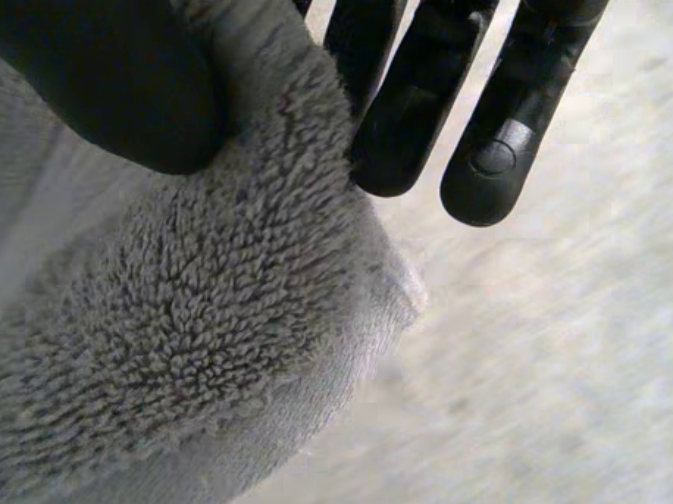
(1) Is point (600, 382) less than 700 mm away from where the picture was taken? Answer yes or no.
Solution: Yes.
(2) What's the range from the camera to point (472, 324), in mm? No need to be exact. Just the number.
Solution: 565
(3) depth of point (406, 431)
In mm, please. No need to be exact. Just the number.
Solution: 523
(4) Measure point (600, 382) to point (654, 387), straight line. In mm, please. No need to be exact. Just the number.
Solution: 55
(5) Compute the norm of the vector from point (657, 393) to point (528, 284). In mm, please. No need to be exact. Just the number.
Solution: 153
